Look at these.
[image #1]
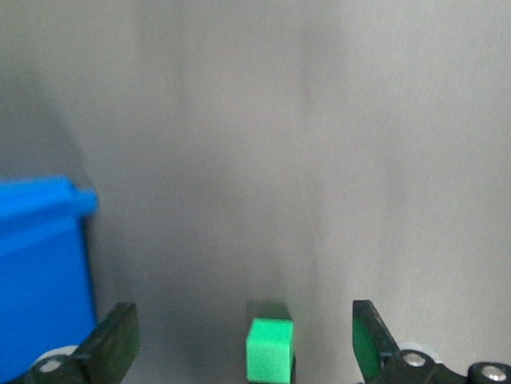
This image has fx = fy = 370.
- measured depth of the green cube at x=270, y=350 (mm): 277
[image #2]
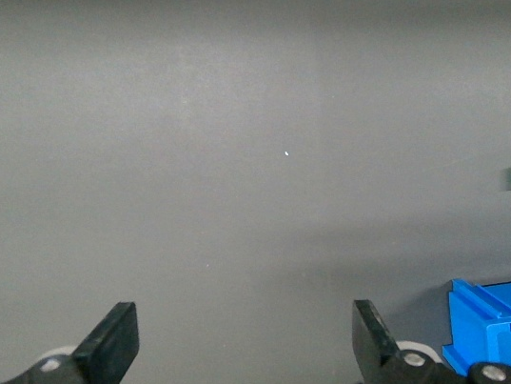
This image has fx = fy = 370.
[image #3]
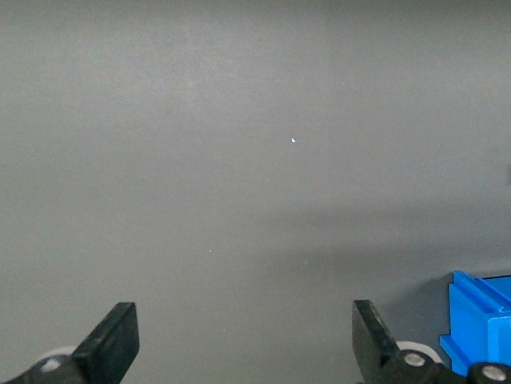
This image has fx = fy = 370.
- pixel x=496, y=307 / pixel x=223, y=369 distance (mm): 441
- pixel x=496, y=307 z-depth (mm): 486
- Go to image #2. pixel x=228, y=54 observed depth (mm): 568
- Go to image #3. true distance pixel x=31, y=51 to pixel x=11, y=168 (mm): 184
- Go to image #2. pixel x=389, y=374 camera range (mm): 99
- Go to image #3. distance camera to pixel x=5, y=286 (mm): 630
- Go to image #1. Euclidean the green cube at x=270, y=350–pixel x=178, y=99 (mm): 211
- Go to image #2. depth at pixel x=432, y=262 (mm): 597
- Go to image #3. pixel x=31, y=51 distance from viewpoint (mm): 562
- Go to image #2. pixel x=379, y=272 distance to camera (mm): 602
